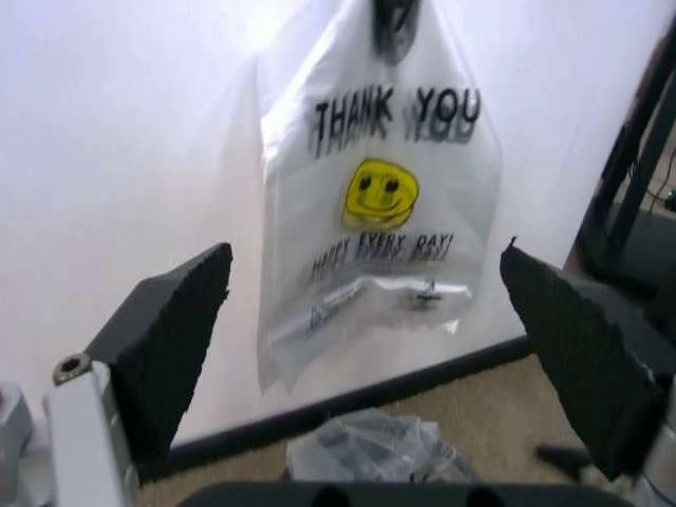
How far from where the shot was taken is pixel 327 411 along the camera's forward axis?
2.080 ft

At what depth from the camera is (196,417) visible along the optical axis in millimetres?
530

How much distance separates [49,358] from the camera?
0.406 metres

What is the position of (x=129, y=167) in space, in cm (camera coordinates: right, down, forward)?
(-21.7, -6.7, 35.4)

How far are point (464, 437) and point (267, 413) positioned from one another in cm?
37.8

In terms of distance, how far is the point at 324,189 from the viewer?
1.270 feet

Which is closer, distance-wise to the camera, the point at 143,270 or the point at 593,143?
the point at 143,270

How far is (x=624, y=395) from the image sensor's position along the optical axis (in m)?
0.078

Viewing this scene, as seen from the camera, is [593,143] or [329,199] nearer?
[329,199]

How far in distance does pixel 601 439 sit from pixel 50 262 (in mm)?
466

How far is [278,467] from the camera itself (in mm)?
586

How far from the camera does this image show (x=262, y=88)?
32.5 cm

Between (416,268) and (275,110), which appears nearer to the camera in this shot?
(275,110)

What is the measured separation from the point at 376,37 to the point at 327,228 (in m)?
0.168

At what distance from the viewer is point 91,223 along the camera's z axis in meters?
0.363

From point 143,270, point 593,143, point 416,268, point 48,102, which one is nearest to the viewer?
point 48,102

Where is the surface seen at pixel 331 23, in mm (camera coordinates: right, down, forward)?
(-7, -165, 329)

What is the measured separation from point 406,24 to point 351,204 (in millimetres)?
165

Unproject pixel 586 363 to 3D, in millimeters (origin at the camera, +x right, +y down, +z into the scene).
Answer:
(63, 21, 88)

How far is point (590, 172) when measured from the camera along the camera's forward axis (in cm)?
64.1

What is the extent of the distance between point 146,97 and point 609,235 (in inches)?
50.26

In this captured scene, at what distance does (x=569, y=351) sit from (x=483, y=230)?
0.413 metres

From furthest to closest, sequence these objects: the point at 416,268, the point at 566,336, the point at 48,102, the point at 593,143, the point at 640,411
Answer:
1. the point at 593,143
2. the point at 416,268
3. the point at 48,102
4. the point at 566,336
5. the point at 640,411
